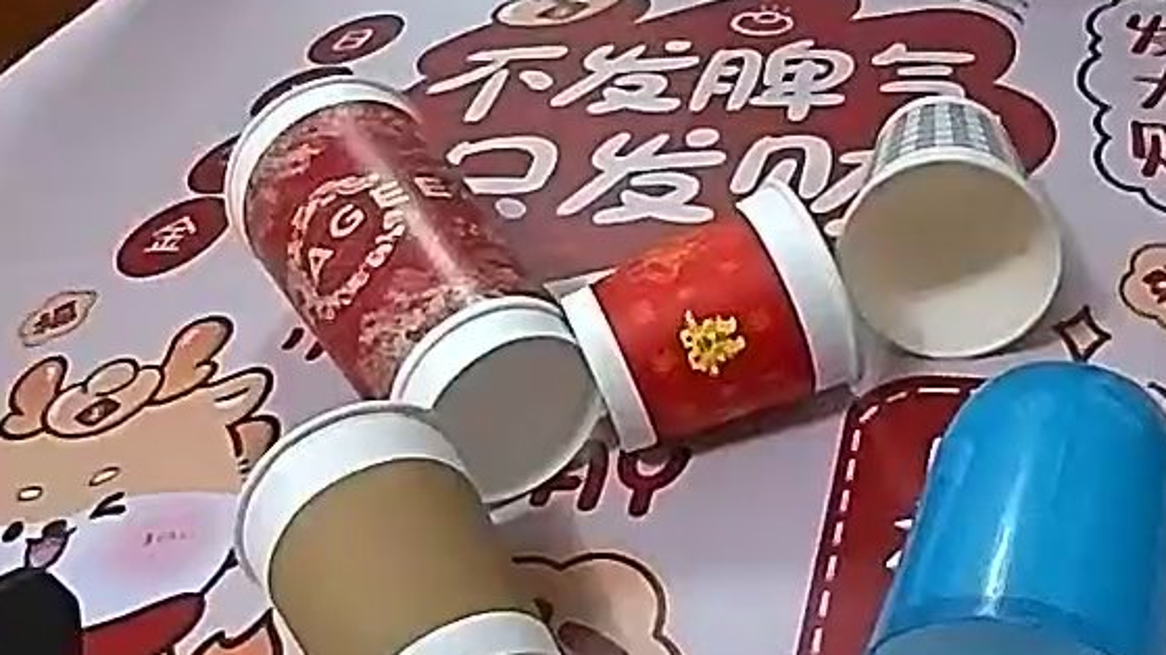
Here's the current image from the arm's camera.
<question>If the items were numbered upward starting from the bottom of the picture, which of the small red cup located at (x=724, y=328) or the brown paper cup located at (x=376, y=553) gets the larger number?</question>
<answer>the small red cup</answer>
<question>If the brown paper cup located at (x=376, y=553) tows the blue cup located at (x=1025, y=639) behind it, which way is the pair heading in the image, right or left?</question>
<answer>left</answer>
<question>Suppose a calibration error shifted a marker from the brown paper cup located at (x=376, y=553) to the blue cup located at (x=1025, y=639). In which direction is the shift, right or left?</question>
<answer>right</answer>
